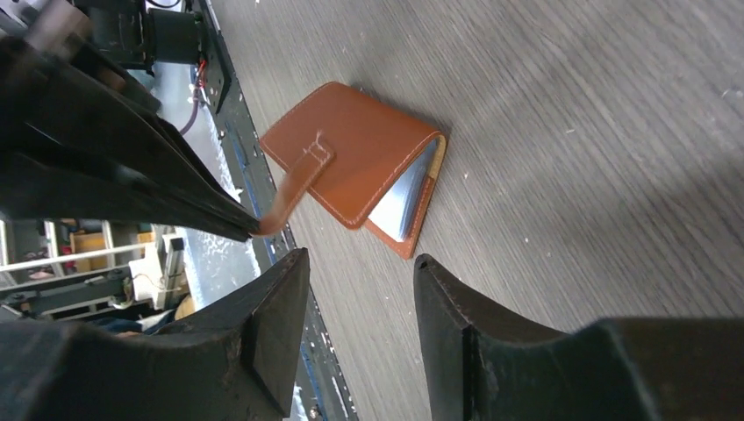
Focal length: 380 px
What depth does the camera see the card holder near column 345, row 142 at?
Answer:
That's 21.4 centimetres.
